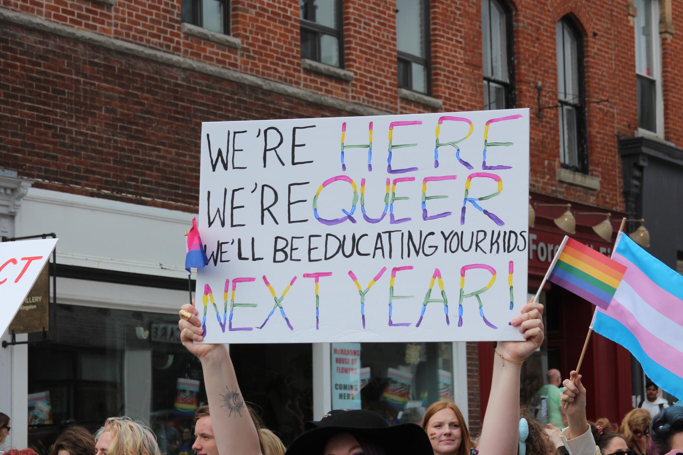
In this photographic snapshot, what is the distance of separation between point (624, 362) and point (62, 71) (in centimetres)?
1001

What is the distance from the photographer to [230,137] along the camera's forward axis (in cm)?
438

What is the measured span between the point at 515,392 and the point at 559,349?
13.0 meters

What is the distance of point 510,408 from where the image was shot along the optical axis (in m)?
3.71

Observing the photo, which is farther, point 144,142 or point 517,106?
point 517,106

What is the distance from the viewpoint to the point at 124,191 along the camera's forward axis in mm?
10430

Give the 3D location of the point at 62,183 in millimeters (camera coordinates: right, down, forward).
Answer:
(-2501, -398, 9867)

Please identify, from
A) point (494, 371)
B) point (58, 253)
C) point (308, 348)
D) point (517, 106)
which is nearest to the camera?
point (494, 371)

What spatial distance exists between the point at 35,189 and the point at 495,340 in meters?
6.59

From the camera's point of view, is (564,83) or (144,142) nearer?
(144,142)

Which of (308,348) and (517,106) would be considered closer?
(308,348)

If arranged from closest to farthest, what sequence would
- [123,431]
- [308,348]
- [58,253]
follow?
[123,431] → [58,253] → [308,348]

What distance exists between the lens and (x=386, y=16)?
44.1 feet

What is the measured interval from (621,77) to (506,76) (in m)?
2.71

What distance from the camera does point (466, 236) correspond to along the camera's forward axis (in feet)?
13.5

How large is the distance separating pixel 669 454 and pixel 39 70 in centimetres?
696

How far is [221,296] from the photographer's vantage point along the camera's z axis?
418 centimetres

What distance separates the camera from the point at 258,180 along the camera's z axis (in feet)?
14.3

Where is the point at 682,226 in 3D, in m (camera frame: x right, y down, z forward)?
(5.55, -0.01, 17.89)

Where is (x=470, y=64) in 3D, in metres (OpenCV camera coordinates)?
(1.72, -2.18, 14.70)

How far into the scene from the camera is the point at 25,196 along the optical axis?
9516mm

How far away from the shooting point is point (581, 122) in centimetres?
1661

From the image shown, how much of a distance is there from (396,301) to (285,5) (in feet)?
28.0
